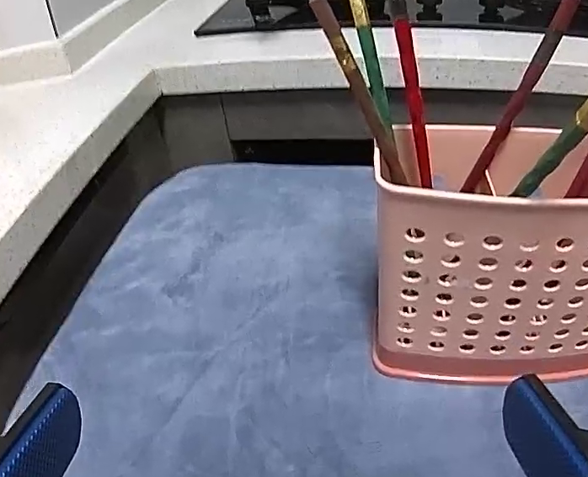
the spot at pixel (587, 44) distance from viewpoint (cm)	56.9
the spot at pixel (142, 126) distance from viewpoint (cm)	61.4
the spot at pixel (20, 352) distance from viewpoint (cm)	40.3
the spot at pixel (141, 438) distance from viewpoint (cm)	29.5
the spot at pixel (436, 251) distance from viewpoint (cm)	24.5
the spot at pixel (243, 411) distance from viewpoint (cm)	30.6
